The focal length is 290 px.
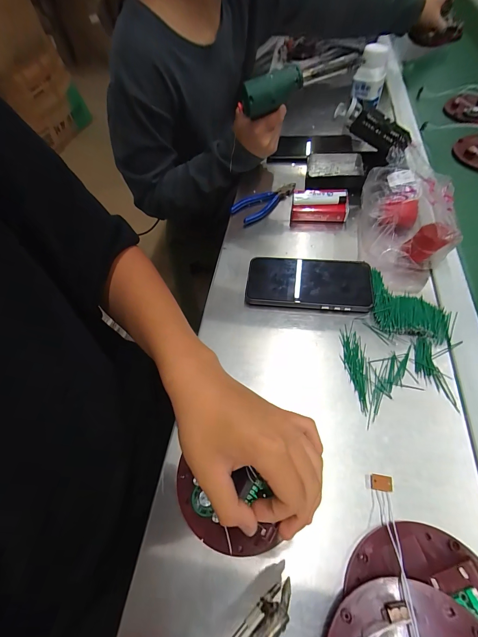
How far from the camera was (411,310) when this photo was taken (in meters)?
0.35

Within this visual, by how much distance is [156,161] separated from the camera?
560mm

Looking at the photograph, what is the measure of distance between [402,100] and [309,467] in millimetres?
976

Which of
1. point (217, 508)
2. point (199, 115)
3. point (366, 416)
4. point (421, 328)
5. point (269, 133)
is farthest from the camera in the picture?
point (199, 115)

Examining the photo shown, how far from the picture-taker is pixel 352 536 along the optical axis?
9.78 inches

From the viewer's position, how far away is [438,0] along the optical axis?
2.087 feet

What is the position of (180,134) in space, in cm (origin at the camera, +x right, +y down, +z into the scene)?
(-11.2, -35.3, 55.1)

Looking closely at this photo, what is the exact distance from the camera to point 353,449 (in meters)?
0.28

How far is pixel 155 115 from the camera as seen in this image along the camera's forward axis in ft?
1.68

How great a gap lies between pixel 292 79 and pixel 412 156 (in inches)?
8.22

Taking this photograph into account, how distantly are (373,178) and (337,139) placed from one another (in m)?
0.20

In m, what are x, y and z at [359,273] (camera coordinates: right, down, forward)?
(0.159, -0.060, 0.378)

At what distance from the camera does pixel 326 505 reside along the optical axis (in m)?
0.26

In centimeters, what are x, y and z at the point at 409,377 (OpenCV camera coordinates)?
(18.9, 6.5, 31.7)

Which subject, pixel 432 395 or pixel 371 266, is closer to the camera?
pixel 432 395

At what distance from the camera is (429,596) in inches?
8.15

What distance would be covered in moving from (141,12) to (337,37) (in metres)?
0.53

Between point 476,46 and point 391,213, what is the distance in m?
0.79

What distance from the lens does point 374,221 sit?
38.5cm

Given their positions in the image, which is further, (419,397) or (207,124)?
(207,124)

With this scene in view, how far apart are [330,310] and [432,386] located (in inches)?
5.39

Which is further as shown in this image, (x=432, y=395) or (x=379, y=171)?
(x=379, y=171)

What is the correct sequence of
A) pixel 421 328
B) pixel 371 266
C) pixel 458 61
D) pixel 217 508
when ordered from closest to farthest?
1. pixel 217 508
2. pixel 421 328
3. pixel 371 266
4. pixel 458 61
